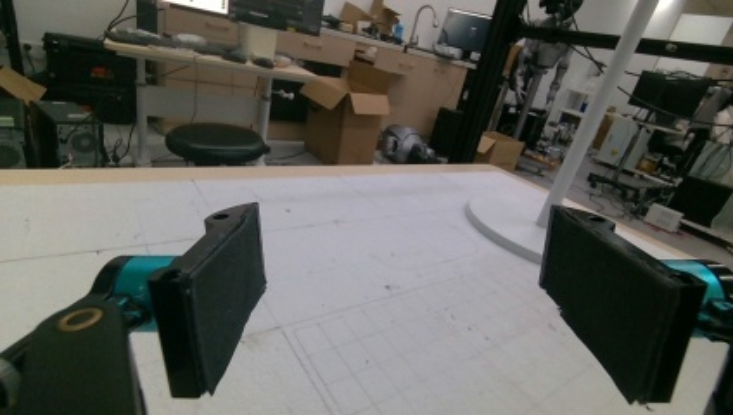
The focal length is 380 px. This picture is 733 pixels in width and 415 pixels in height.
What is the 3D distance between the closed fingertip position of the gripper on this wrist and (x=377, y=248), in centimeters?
27.5

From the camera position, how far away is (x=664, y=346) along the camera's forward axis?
2.46 inches

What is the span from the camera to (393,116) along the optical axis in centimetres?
300.5

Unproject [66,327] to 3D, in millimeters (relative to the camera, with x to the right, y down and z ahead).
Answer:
(-45, 18, 55)

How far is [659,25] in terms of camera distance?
12.912 feet

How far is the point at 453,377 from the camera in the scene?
0.808 feet

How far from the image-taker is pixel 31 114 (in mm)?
1483

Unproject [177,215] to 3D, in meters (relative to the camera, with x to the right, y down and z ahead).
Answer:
(-0.183, 0.010, 0.362)

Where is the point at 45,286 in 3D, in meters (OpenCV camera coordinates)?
(-0.211, 0.054, 0.246)

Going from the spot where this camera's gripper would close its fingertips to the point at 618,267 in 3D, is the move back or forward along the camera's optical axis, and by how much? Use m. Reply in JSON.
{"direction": "back", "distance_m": 0.040}

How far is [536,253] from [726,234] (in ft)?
10.65

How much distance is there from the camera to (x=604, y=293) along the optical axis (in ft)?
0.25

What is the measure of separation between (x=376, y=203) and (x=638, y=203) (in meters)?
3.27

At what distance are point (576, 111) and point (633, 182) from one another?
147.6 centimetres

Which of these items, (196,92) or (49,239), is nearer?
(49,239)

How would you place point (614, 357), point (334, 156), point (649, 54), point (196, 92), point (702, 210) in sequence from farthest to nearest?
point (702, 210) → point (334, 156) → point (196, 92) → point (649, 54) → point (614, 357)

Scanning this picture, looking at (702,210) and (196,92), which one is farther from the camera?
(702,210)

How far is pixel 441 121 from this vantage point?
319.2 cm

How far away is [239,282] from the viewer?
83 millimetres

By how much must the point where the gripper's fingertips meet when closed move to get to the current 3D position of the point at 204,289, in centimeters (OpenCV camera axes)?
(-3.9, 0.8, -4.6)

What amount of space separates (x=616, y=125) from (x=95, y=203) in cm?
416.3

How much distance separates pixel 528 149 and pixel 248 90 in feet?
8.86

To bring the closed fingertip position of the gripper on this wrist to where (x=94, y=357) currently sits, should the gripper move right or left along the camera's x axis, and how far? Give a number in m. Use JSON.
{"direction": "left", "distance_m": 0.046}

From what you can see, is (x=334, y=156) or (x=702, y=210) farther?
(x=702, y=210)

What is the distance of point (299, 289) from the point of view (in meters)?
0.30

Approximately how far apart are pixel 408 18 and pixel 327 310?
3419mm

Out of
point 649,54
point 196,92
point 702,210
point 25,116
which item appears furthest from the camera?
point 702,210
